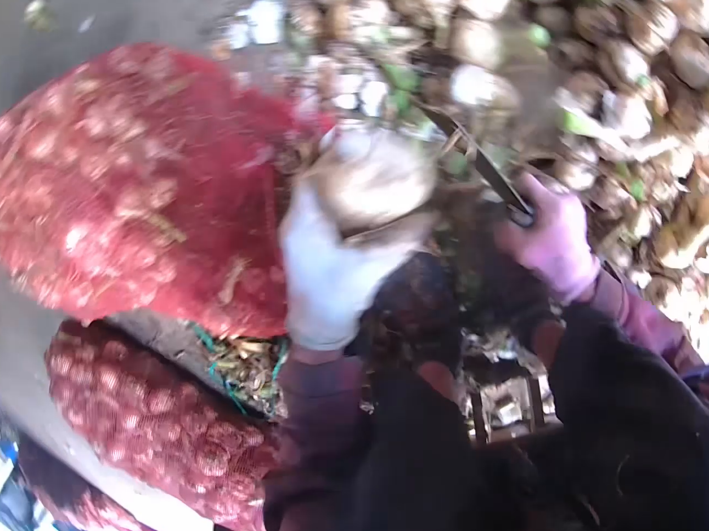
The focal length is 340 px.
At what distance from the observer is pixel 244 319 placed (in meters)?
0.50

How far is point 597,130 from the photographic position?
0.682 feet

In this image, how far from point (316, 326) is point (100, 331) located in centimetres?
61.6

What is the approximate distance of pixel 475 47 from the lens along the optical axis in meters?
0.26

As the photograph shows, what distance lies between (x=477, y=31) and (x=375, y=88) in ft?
0.47

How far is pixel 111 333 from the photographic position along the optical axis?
561mm

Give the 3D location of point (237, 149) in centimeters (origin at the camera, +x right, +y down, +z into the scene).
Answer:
(-15.4, -14.8, 40.2)

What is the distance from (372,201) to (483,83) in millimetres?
191

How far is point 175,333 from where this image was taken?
23.23 inches

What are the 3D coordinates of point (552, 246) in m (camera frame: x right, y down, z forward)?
(0.166, -0.013, 0.247)

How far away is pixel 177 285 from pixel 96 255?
0.497 ft

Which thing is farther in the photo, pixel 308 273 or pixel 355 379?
pixel 355 379

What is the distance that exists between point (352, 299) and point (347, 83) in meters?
0.26

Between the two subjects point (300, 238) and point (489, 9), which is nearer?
point (300, 238)

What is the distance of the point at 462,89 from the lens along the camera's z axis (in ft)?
0.88

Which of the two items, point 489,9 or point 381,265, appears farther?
point 489,9

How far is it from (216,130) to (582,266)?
1.479 ft

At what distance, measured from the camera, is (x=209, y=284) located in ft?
1.57

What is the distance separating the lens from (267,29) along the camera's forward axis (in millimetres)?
328

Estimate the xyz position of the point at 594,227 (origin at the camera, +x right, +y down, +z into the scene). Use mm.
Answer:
(301, -41, 342)

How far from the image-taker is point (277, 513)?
0.788 feet
